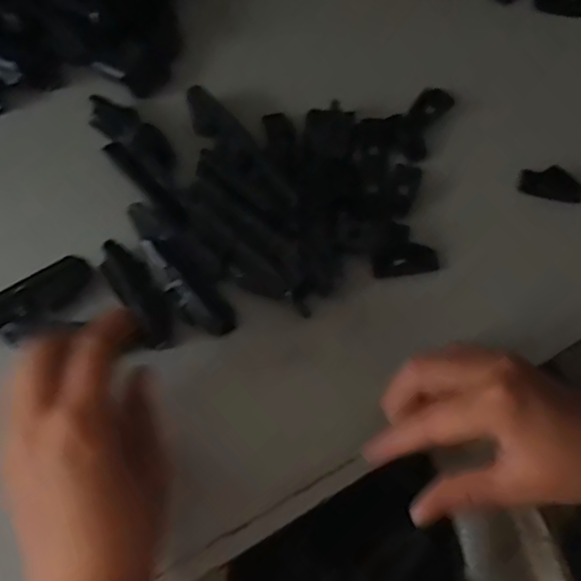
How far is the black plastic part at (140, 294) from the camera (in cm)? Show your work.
Edge pixels: (108, 239), (168, 343)
True size ~ 7.1 cm
Apparent size = sqrt((168 - 108)**2 + (343 - 239)**2) = 120 px
Focal length ~ 640 px
Distance from the camera = focal length * true size / apparent size = 640 * 7.1 / 120 = 37.9 cm
